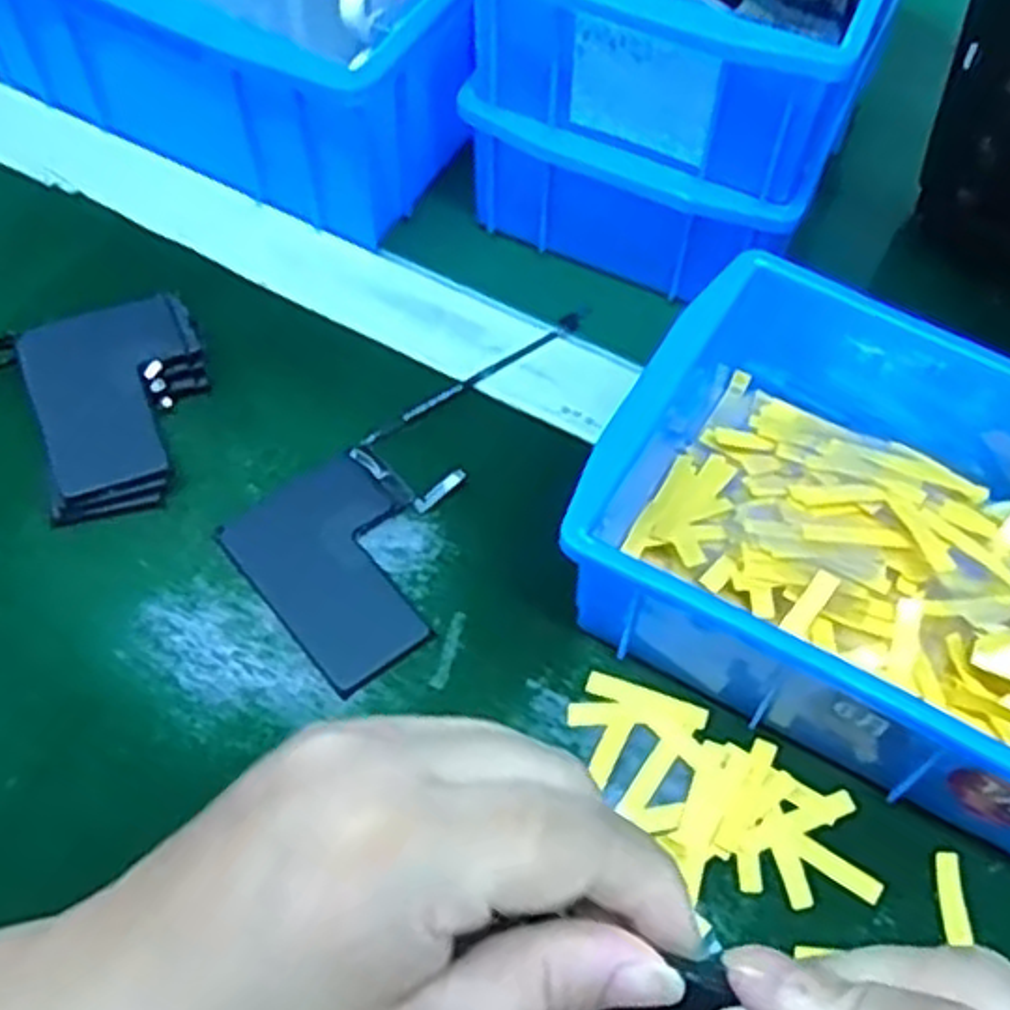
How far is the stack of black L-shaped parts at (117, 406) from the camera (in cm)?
37.6
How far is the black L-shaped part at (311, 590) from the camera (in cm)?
36.5
